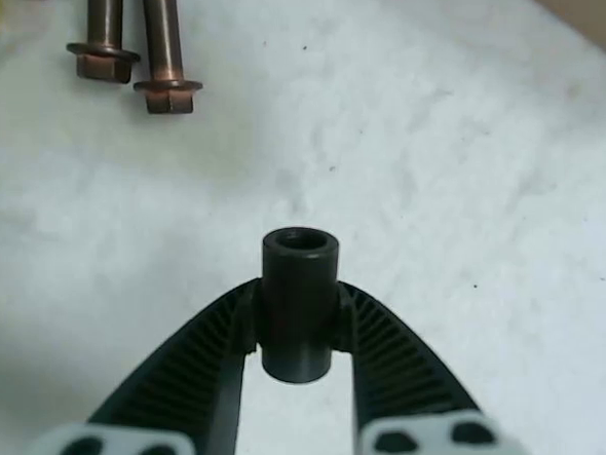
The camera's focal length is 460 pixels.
- Tell me the distance between the black sleeve located at (300,255) and pixel (203,101).
[A] 15.6 centimeters [B] 7.2 centimeters [C] 22.9 centimeters [D] 10.6 centimeters
- B
- The black sleeve located at (300,255) is how far from the camera?
[A] 11.2 centimeters [B] 24.1 centimeters [C] 113.2 centimeters [D] 52.3 centimeters
- A
- If you stretched a string from pixel (541,273) straight to pixel (447,330), how long would it be?
[A] 4.2 centimeters [B] 8.8 centimeters [C] 6.1 centimeters [D] 12.8 centimeters
- A
- Compute the depth of pixel (447,330) in camera coordinates.
[A] 8.4 centimeters [B] 3.9 centimeters [C] 18.2 centimeters
- C
- Distance between pixel (135,271) and pixel (299,232) please
[A] 7.5 centimeters [B] 4.3 centimeters
- A
- Which is closest to the camera between pixel (299,232) and pixel (491,216)?
[A] pixel (299,232) [B] pixel (491,216)
- A
